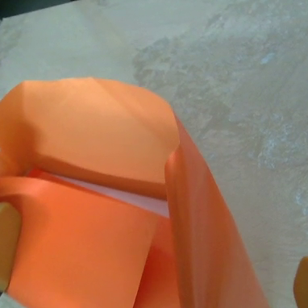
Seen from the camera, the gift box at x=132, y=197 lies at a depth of 161 millimeters.
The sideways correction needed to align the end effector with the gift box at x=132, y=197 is 4 millimeters to the left.
